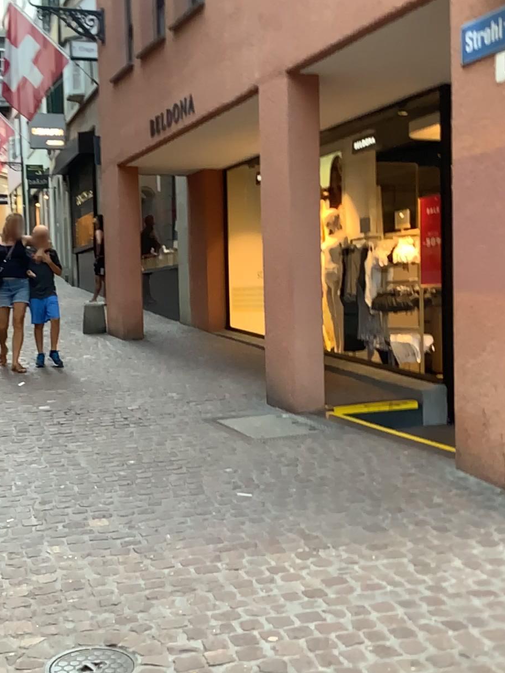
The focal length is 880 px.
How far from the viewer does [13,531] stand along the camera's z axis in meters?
4.03

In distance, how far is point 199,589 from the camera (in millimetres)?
3362

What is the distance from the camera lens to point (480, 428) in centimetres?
473

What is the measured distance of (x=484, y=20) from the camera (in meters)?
4.42

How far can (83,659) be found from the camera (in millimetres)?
2791

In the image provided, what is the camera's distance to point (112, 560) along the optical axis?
3675mm

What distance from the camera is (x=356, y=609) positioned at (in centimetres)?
315

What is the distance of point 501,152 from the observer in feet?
14.9

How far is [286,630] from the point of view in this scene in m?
2.99

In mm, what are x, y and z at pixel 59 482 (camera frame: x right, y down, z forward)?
(-1073, 811, 4803)
